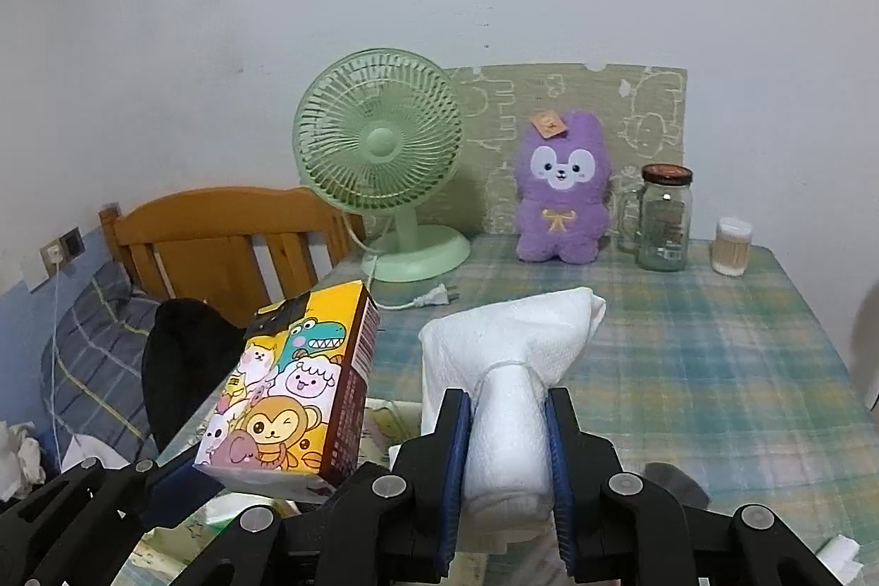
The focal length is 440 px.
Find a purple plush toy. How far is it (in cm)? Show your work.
Location: (564, 172)
Opposite edges: (518, 187), (606, 187)
Apparent span = 606 − 518 = 88 px
Actual span ≈ 12.7 cm
Depth = focal length × actual span ÷ apparent span = 440 × 12.7 ÷ 88 = 63.5 cm
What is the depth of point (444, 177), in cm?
55.0
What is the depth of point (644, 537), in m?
0.063
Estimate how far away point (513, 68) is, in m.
0.599
